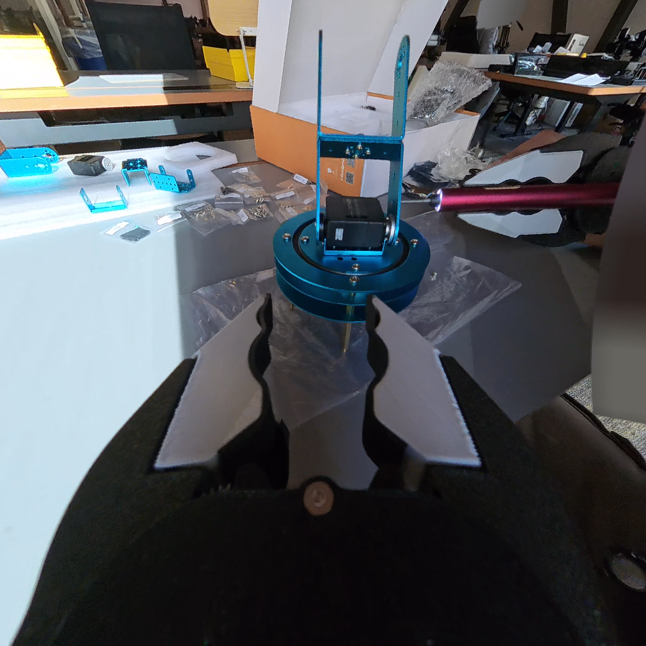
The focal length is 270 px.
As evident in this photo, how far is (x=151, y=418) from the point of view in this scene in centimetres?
7.1

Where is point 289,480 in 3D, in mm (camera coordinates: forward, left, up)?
(165, 20, -96)

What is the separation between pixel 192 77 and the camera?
49.62 inches

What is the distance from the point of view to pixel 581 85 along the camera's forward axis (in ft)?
5.329

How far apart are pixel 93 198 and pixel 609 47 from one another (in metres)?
4.698

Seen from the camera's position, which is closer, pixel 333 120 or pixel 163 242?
pixel 163 242

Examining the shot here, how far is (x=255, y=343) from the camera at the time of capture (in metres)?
0.098

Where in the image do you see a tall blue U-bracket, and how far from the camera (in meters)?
(360, 150), 0.184 meters

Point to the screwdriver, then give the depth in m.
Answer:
(524, 197), 0.237 m

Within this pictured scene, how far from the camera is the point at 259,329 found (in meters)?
0.105

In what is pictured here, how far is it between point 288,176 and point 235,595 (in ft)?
1.816

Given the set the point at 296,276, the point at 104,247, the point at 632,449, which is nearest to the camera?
the point at 296,276

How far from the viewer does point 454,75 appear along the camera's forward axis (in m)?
0.500

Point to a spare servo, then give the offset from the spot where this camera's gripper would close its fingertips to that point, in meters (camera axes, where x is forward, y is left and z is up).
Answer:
[89,164], offset (0.287, 0.379, 0.243)

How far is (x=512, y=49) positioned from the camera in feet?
14.742

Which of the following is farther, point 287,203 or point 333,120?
point 333,120

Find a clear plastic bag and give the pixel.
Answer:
(465,290)

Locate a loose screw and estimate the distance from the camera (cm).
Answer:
[433,276], 30.4 cm

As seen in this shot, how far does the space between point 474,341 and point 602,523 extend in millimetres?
252

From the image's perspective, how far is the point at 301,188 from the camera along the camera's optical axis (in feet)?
1.476

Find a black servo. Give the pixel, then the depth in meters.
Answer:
[353, 223], 0.181 meters

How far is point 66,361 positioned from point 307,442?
0.202m

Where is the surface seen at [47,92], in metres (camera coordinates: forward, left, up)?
(0.902, 0.915, 0.766)
